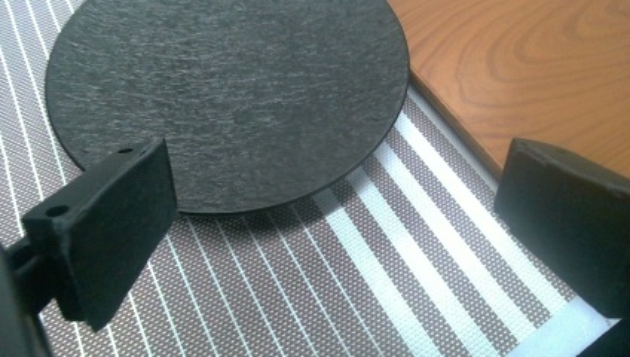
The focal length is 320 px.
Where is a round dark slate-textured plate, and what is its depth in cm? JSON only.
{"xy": [263, 81], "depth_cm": 19.8}
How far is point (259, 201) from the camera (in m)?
0.150
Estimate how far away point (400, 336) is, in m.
0.147
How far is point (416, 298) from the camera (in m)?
0.155
